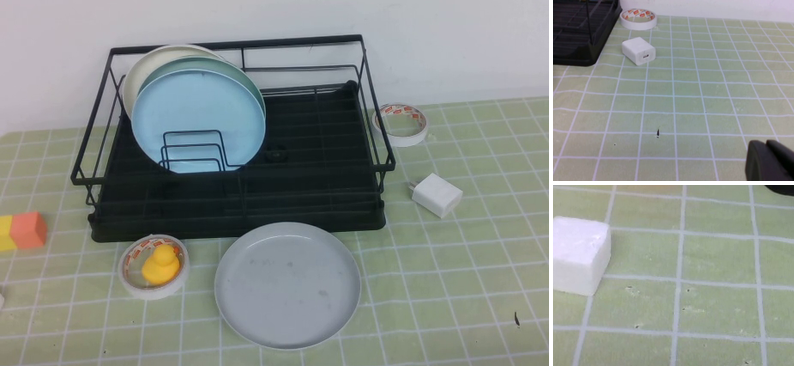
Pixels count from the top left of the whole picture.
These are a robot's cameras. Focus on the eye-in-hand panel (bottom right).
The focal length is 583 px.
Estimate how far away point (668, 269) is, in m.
0.373
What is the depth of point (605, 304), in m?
0.344
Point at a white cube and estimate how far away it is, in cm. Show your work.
Location: (572, 255)
Edges: (564, 292), (578, 219)
Size in pixels = sqrt((578 - 564)**2 + (292 - 219)**2) = 74 px
Real size ~ 4.5 cm
Depth = focal length * real size / size in pixels = 583 * 4.5 / 74 = 35.5 cm
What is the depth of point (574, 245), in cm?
33.8
